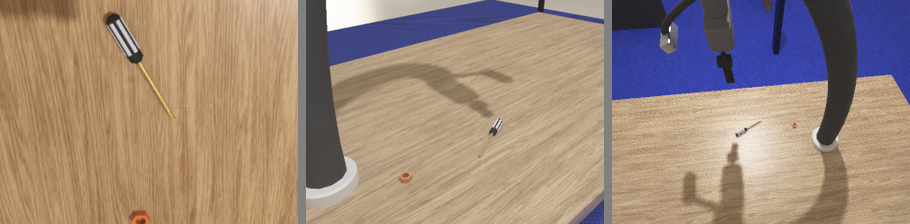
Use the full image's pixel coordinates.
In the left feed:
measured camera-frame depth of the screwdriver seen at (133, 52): 0.40 m
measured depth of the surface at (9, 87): 0.42 m
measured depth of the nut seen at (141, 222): 0.48 m
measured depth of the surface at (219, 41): 0.40 m
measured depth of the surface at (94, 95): 0.43 m
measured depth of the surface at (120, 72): 0.42 m
